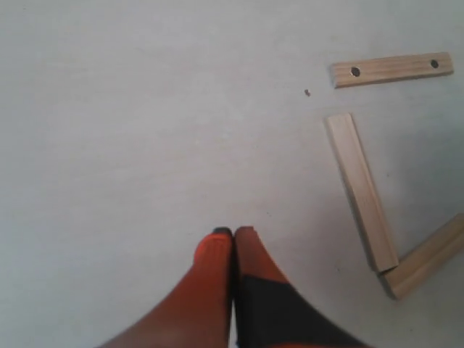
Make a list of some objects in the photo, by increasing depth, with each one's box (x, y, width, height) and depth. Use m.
1. wooden block: [327, 114, 72, 157], 0.252 m
2. wooden block: [384, 213, 80, 86], 0.253 m
3. wooden block: [331, 52, 123, 36], 0.267 m

